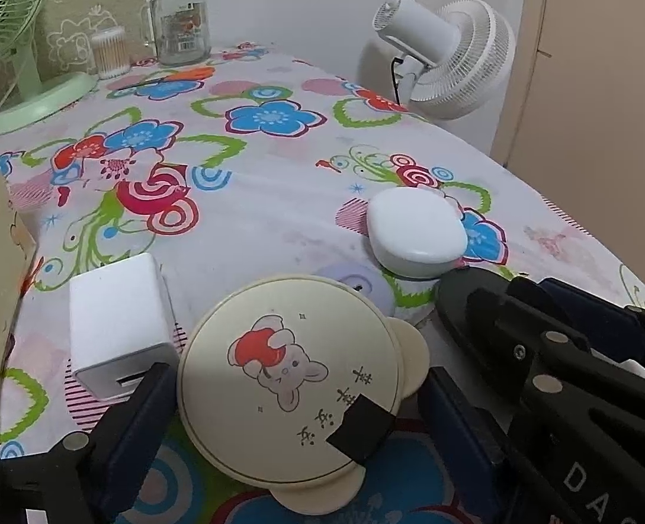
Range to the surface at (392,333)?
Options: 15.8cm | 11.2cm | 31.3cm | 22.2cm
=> 11.2cm
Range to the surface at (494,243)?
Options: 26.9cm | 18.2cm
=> 18.2cm
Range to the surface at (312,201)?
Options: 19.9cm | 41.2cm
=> 19.9cm
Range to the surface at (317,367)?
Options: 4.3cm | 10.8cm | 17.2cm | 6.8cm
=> 10.8cm
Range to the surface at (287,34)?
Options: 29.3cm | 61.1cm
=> 61.1cm
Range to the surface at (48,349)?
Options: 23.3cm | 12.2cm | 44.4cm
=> 12.2cm
